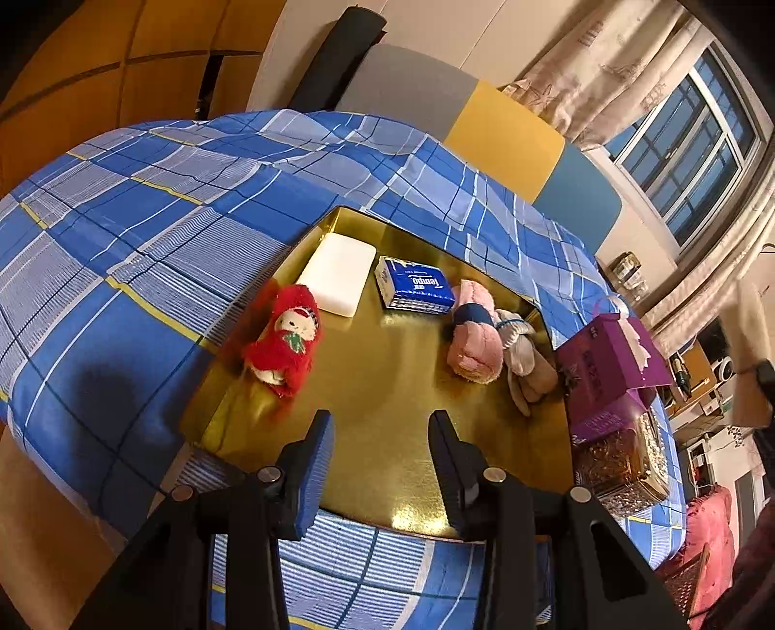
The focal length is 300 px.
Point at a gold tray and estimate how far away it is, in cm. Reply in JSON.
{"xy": [380, 370], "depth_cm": 24.6}
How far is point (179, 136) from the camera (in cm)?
37.3
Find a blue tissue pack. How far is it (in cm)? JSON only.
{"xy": [407, 285], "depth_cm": 27.5}
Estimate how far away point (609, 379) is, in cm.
20.5
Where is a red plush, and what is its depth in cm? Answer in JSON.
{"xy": [278, 359], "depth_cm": 16.9}
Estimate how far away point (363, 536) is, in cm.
16.1
